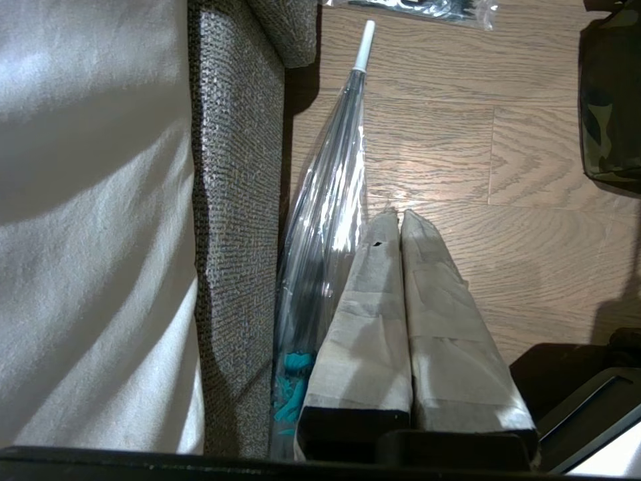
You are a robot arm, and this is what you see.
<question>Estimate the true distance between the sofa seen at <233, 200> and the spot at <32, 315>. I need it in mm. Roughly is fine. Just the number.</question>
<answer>179</answer>
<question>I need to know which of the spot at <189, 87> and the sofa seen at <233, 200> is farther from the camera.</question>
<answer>sofa seen at <233, 200></answer>
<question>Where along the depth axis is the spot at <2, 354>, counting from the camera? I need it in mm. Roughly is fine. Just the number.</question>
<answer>127</answer>
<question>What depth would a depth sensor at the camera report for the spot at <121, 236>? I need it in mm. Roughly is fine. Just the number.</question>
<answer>181</answer>
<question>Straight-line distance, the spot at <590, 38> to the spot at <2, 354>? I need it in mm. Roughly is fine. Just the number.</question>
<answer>635</answer>
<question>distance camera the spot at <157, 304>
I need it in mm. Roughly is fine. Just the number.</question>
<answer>212</answer>
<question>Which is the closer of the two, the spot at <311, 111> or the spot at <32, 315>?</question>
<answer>spot at <32, 315></answer>
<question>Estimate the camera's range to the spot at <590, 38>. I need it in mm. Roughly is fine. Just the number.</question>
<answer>506</answer>
